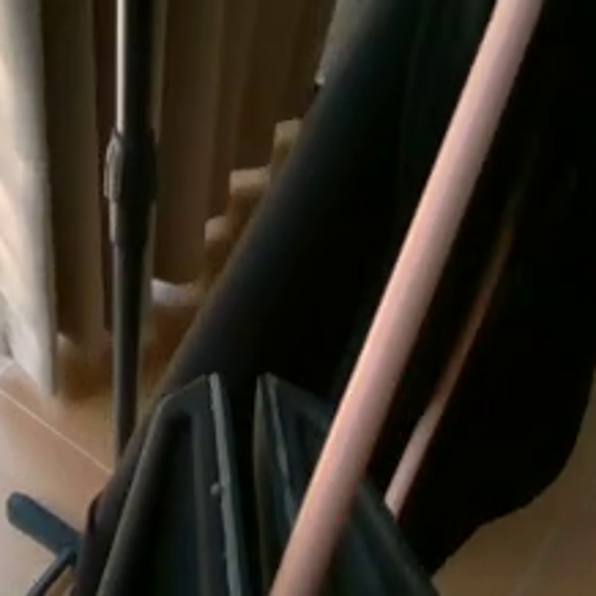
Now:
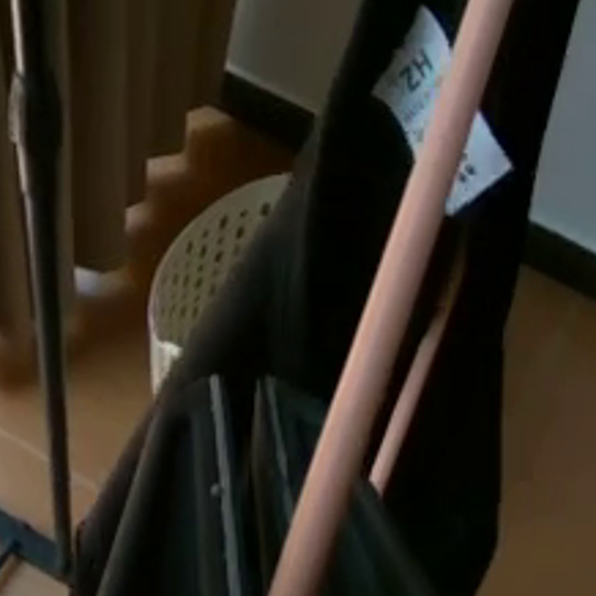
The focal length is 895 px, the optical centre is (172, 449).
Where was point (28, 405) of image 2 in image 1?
[96, 415]
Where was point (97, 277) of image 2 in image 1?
[171, 288]
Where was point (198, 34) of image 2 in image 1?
[291, 47]
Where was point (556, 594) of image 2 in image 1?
out of view
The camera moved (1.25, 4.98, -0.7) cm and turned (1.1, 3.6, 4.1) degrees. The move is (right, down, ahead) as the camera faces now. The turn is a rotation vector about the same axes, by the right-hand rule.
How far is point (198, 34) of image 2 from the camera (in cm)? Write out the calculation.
Same point in image 1: (291, 47)
Lens distortion: small
Corrected for the turn = (291, 47) rotated by (-1.1, -3.6, -4.1) degrees = (206, 64)
Disparity in y = 64 - 34 = 30 px
Pixels from centre = 64 - 449 = -385 px
Depth = (focal length * move down - pixels from centre * move ahead) / disparity = (895 * 4.98 - (-385) * (-0.7)) / 30 = (4457.1 - 269.5) / 30 = 4187.6 / 30 = 139.6 cm
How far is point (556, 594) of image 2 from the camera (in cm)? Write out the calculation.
Same point in image 1: out of view, so can't triangulate
Estimated depth: about 124.4 cm
